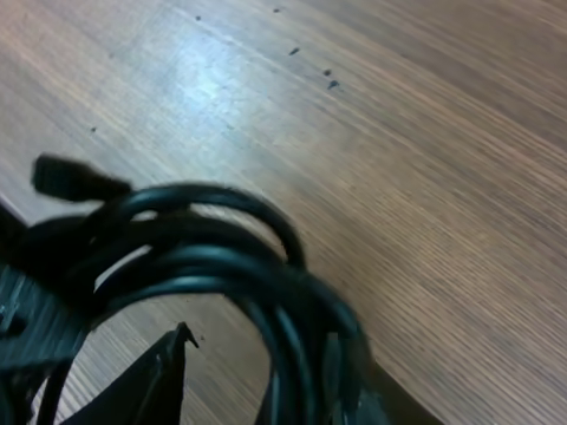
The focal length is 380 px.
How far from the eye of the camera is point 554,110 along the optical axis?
0.211m

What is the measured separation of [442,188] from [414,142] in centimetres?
3.0

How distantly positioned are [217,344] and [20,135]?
0.216m

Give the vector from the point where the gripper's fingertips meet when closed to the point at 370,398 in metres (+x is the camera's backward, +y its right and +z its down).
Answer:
(0.030, 0.021, -0.004)

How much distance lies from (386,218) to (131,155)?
17.0 cm

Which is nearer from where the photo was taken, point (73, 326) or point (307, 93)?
point (73, 326)

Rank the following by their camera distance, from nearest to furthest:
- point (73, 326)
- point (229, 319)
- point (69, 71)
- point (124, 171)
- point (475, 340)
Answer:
point (73, 326), point (475, 340), point (229, 319), point (124, 171), point (69, 71)

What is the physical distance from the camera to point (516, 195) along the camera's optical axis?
0.684 ft

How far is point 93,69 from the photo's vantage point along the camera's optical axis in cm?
27.1

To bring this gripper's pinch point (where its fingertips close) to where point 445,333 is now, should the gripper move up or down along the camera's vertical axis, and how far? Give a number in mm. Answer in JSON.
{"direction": "down", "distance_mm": 28}

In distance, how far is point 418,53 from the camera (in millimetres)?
229

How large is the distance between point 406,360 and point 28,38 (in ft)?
1.157

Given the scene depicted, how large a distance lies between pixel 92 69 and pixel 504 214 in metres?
0.285

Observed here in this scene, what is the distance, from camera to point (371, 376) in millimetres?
72

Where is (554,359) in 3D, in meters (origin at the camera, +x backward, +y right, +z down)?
(-0.194, 0.132, 0.072)

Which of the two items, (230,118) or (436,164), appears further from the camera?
(230,118)

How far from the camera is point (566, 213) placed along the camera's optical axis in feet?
0.666

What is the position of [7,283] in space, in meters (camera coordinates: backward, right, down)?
(-0.084, -0.064, 0.017)

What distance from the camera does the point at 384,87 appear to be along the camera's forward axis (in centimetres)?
23.0

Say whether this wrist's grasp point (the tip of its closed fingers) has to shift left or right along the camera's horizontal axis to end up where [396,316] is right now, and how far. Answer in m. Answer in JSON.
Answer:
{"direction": "right", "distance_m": 0.067}

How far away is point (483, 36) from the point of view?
0.734 feet

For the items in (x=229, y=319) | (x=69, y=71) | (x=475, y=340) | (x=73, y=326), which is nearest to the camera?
(x=73, y=326)

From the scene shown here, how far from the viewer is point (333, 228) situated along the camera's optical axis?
0.731ft

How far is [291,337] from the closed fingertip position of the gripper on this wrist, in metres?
0.016

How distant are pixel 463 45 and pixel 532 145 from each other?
68mm

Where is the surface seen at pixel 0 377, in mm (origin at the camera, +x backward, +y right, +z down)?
(-97, -76, 44)

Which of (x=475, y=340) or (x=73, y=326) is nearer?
(x=73, y=326)
